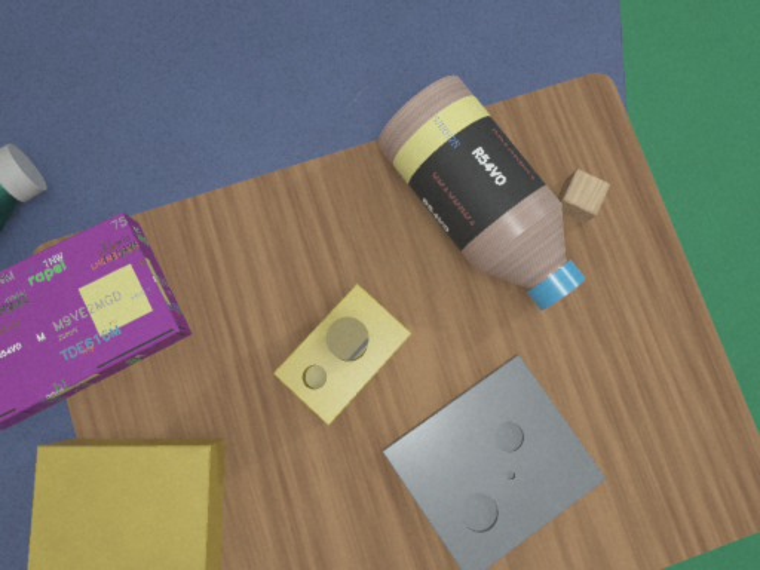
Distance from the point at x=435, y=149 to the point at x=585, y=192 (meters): 0.099m
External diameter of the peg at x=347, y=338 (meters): 0.019m
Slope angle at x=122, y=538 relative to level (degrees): 0°
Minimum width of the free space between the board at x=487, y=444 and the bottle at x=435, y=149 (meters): 0.030m
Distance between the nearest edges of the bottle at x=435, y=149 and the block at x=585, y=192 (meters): 0.010m
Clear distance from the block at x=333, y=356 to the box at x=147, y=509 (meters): 0.051m
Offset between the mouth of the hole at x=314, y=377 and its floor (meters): 0.018m
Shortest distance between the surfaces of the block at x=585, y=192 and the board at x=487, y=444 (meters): 0.092m
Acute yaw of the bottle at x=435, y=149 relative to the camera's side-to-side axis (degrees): 53°
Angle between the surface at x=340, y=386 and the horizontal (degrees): 0°
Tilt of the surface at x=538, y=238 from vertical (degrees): 57°
